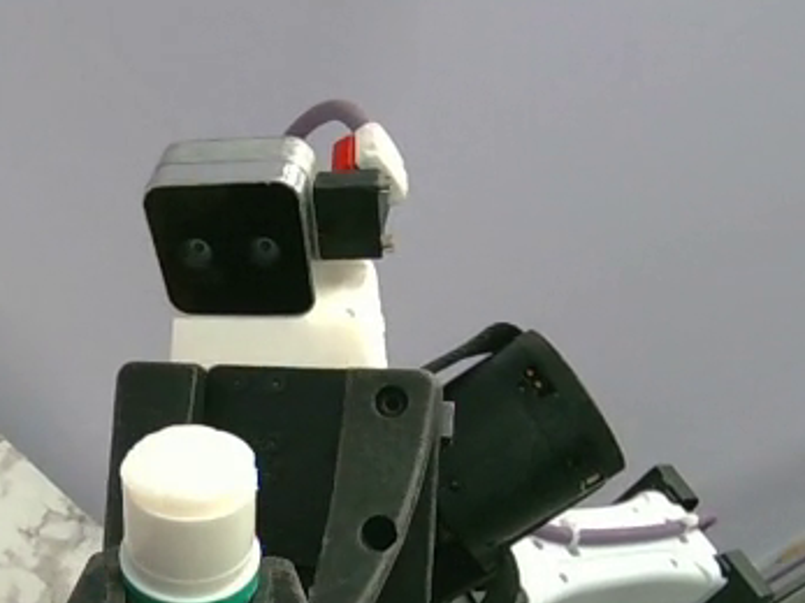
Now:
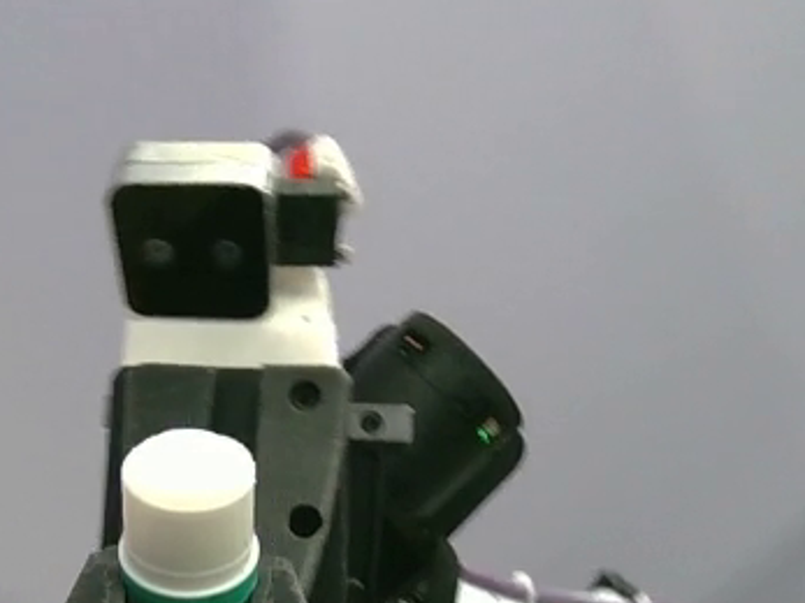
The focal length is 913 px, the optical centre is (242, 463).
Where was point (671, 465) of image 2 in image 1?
[730, 345]
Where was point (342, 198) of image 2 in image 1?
moved
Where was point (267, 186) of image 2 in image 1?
moved
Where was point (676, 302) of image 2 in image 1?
[801, 172]
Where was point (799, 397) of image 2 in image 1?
out of view
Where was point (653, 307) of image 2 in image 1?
[774, 171]
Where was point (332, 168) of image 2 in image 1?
moved
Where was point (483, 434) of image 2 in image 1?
moved
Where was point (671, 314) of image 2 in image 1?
[791, 183]
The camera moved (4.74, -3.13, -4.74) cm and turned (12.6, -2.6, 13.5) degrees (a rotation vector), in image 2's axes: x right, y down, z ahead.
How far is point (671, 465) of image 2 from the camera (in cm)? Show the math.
Match in image 1: (730, 345)
Lens distortion: small
Without the rotation = (730, 345) rotated by (-12.6, 2.6, -13.5) degrees = (757, 428)
Shift in x = 757 - 671 = 86 px
Pixels from centre = 757 - 242 = 515 px
Depth = (focal length × move right - pixels from centre × move ahead) / shift = (913 × 4.74 - 515 × (-4.74)) / 86 = (4327.62 - (-2441.1)) / 86 = 6768.72 / 86 = 78.7 cm
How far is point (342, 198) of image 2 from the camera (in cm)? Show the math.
Match in image 1: it moved, so can't triangulate
Estimated depth ≈ 22.8 cm
